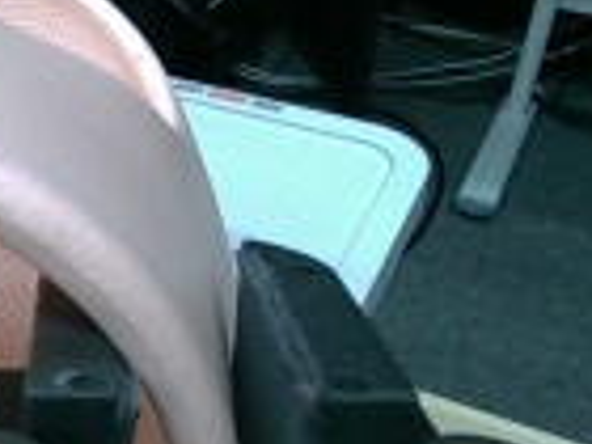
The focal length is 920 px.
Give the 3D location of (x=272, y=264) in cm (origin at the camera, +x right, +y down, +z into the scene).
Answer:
(-0.3, 0.5, 10.4)

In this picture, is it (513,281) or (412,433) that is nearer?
(412,433)

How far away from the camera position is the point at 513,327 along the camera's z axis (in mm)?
1529

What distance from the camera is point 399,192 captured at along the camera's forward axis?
0.26 metres

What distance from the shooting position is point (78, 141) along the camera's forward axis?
0.289 ft

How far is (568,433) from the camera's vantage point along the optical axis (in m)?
1.37

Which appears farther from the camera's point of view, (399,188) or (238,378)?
(399,188)

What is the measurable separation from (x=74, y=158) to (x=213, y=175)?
177 mm

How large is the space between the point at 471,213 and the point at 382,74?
20.50 inches

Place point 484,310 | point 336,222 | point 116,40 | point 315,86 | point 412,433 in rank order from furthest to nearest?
point 315,86 → point 484,310 → point 336,222 → point 116,40 → point 412,433

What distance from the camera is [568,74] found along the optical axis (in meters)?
2.20

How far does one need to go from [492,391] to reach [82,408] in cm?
139.5

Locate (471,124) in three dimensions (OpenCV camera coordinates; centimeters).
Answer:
(34.4, -19.8, 201.3)

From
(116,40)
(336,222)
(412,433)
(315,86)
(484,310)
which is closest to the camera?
(412,433)

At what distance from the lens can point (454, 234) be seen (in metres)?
1.71

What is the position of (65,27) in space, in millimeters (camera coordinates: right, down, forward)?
(-44, -37, 172)

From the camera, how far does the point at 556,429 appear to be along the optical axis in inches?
54.13

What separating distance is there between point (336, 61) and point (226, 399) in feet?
5.59

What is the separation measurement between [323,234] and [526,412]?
122.5cm

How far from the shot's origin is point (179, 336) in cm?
8.1

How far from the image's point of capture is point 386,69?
216.9cm

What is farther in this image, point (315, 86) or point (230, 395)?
point (315, 86)
